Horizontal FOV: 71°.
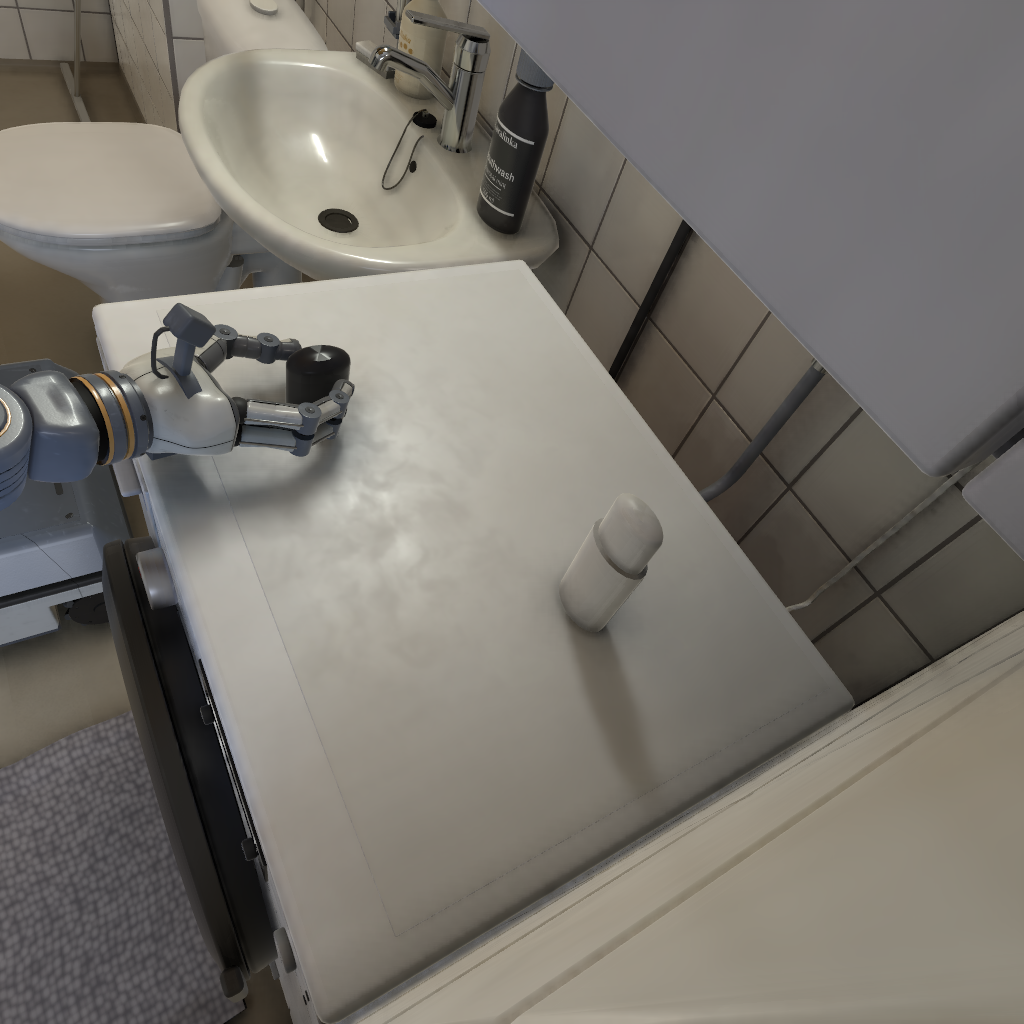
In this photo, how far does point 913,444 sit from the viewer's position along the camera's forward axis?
124 millimetres

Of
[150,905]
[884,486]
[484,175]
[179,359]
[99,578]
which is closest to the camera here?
[179,359]

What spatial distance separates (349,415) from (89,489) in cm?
79.1

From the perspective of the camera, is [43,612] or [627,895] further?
[43,612]

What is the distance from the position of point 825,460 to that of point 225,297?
2.090 ft

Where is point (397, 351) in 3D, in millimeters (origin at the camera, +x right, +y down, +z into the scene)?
(-110, -155, 685)

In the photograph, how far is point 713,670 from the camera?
0.56 meters

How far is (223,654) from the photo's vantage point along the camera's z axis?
0.47 meters

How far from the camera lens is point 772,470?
841 millimetres

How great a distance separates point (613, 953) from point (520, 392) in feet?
2.09

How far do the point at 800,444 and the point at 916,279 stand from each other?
72.8 centimetres

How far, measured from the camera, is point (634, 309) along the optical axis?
97.3 centimetres

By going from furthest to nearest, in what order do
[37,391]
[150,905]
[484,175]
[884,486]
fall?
[150,905], [484,175], [884,486], [37,391]

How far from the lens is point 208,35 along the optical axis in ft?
4.31

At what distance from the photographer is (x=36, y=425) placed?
0.42 m

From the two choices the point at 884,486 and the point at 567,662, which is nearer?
the point at 567,662

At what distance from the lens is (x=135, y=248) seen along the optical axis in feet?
4.35

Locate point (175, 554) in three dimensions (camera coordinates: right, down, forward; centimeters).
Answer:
(-24.1, 3.0, 50.9)

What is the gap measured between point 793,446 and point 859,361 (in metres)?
0.72

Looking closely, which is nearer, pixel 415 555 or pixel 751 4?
pixel 751 4

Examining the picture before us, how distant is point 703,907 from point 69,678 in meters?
1.42

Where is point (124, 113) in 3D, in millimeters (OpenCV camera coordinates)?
(-1216, -1250, 2231)

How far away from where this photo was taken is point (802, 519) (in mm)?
821
